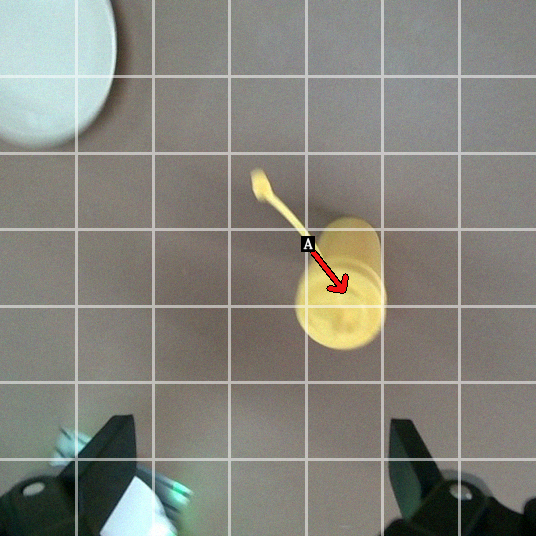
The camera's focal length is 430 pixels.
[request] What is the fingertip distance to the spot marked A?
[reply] 14.3 cm.
